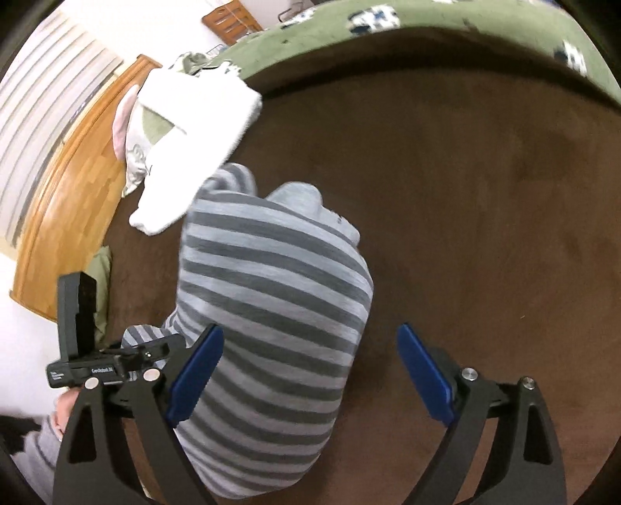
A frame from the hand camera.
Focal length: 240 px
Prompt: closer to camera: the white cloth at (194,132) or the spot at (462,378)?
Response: the spot at (462,378)

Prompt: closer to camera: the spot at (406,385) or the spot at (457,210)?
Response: the spot at (406,385)

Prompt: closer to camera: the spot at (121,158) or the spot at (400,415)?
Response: the spot at (400,415)

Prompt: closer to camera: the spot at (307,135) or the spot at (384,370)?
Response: the spot at (384,370)

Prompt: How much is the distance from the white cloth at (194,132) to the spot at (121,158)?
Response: 65.3 cm

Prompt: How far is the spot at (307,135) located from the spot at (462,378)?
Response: 39.2 cm

